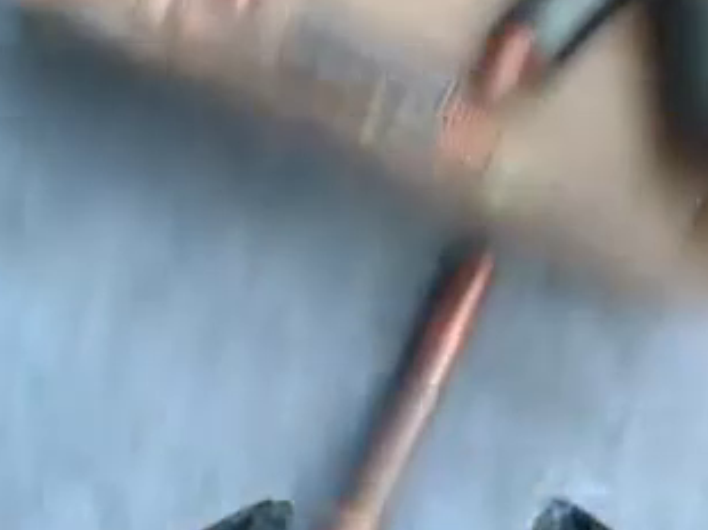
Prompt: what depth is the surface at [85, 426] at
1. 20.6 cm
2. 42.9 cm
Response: 1

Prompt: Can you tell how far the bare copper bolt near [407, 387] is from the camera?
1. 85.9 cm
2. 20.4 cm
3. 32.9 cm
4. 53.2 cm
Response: 2

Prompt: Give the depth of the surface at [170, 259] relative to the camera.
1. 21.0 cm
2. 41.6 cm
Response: 1

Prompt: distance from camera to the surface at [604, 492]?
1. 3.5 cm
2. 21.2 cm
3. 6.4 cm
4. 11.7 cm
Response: 2

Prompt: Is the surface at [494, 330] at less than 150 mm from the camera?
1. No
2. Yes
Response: 1

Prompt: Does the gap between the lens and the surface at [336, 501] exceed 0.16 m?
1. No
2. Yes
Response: 2

